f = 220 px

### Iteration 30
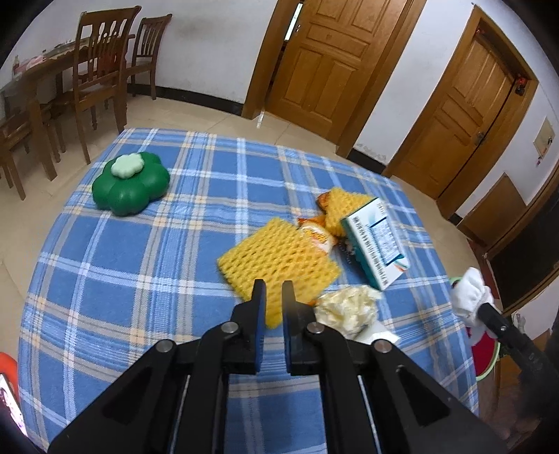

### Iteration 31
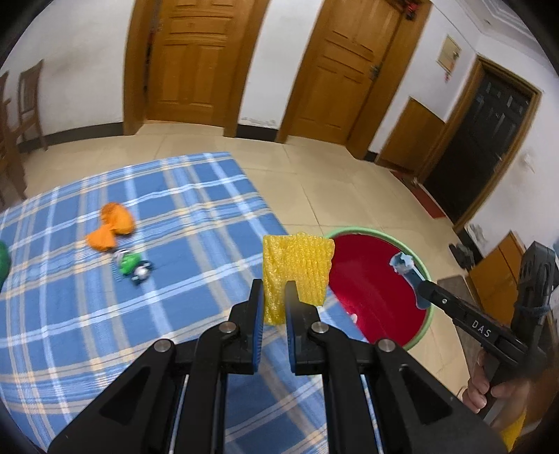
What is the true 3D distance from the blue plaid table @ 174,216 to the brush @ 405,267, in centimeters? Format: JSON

{"result_cm": 28.2}

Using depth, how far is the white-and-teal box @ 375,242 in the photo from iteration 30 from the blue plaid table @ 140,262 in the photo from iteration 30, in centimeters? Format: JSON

{"result_cm": 22.9}

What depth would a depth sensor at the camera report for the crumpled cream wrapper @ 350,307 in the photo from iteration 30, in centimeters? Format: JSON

{"result_cm": 14.3}

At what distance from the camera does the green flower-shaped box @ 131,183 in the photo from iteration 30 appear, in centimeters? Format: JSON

{"result_cm": 18.0}

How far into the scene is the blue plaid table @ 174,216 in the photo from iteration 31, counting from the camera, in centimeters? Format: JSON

{"result_cm": 25.9}

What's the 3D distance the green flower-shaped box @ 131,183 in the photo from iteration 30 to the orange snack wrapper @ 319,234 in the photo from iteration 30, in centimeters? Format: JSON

{"result_cm": 20.2}

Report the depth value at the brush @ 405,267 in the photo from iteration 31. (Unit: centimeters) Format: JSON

{"result_cm": 19.5}

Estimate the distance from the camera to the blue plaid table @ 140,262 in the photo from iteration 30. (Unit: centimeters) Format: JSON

{"result_cm": 16.3}

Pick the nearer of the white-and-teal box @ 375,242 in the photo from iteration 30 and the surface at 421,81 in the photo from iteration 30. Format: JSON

{"result": "white-and-teal box @ 375,242 in the photo from iteration 30"}

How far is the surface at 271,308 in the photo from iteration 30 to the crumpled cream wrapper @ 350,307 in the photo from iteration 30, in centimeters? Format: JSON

{"result_cm": 5.7}

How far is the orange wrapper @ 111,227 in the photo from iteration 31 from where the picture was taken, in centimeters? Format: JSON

{"result_cm": 20.0}

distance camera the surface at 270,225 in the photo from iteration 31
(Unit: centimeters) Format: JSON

{"result_cm": 29.2}

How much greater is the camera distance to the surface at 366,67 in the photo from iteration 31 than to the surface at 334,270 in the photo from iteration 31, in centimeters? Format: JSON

{"result_cm": 104.5}

